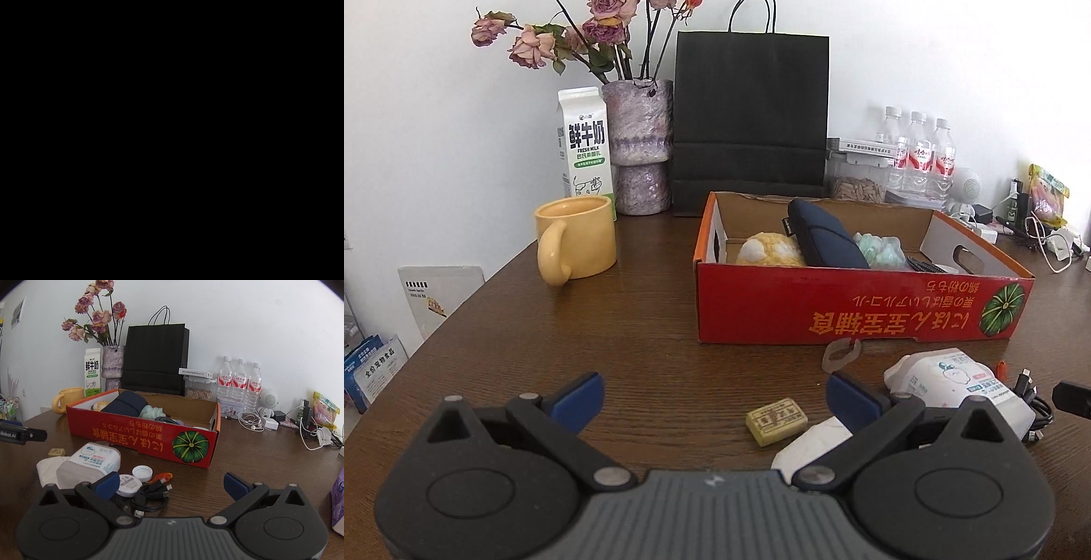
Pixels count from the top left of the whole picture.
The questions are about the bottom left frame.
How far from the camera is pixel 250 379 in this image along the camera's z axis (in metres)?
0.56

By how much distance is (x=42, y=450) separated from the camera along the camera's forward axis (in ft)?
0.84

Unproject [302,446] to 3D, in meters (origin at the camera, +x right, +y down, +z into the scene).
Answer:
(0.417, 0.037, 0.387)

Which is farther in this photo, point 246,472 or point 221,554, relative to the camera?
point 246,472

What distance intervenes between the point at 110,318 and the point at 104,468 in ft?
2.04

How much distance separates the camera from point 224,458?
1.000 feet

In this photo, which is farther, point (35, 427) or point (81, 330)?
point (81, 330)

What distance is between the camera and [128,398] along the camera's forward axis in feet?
1.20

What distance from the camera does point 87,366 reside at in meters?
0.58

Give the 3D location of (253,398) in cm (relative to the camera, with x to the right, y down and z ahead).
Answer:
(32.9, -15.2, 58.1)

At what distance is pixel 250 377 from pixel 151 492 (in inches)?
23.51

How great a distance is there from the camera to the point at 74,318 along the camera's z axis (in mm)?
661

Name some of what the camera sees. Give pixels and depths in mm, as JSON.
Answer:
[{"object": "tissue pack", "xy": [90, 463], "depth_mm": 177}]

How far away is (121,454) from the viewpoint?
28.5 centimetres

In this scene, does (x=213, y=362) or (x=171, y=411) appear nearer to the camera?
(x=171, y=411)

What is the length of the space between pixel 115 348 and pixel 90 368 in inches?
5.42

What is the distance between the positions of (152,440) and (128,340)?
0.52 meters

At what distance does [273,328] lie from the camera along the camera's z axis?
47.0cm
